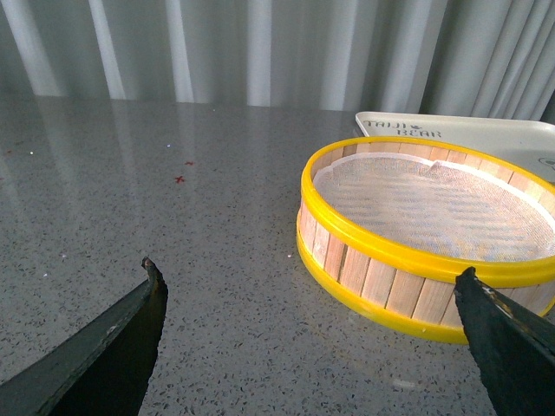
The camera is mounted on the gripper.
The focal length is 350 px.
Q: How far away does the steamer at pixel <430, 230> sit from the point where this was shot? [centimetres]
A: 29.7 centimetres from the camera.
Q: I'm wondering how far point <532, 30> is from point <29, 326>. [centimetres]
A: That's roughly 82.2 centimetres.
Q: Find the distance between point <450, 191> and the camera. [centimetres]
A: It's roughly 35.6 centimetres from the lens.
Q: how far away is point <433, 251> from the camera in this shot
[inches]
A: I'd estimate 10.7 inches.
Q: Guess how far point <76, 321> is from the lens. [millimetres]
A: Around 233 millimetres.
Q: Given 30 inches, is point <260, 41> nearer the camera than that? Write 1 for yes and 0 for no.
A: 1
